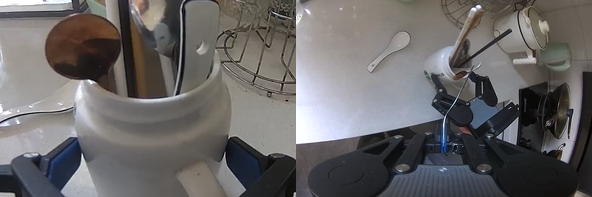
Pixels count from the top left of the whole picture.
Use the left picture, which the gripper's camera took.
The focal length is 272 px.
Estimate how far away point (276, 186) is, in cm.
6.8
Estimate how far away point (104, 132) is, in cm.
10.5
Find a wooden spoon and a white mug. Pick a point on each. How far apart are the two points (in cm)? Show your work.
Wooden spoon: pixel (84, 50), depth ≈ 10.4 cm
White mug: pixel (151, 140), depth ≈ 10.2 cm
Difference across the image ≈ 4.4 cm
Depth difference = 10.4 - 10.2 = 0.2 cm
Straight-line distance = sqrt(difference across the image^2 + depth difference^2) = sqrt(4.4^2 + 0.2^2) = 4.4 cm
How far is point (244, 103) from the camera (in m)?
0.282
